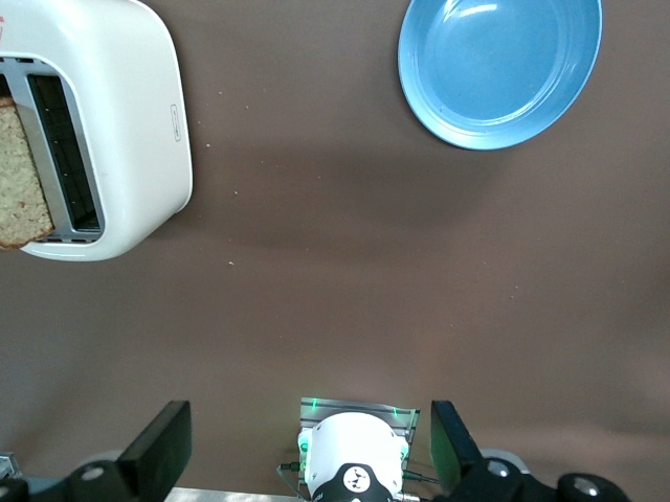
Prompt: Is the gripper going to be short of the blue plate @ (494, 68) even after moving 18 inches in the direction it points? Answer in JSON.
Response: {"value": false}

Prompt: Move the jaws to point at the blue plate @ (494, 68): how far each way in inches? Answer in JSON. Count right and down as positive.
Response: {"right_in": 6.9, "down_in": -9.3}

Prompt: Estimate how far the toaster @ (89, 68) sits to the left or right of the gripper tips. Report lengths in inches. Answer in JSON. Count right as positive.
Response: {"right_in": -6.9}

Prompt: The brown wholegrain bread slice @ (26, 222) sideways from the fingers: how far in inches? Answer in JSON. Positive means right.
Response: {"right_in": -9.7}

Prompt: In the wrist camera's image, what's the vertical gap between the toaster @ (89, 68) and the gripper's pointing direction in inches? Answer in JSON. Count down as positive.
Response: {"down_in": -7.5}

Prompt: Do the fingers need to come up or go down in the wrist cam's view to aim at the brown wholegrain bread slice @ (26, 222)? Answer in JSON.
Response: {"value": "up"}

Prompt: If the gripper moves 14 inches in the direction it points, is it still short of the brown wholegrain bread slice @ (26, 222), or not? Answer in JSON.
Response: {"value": false}

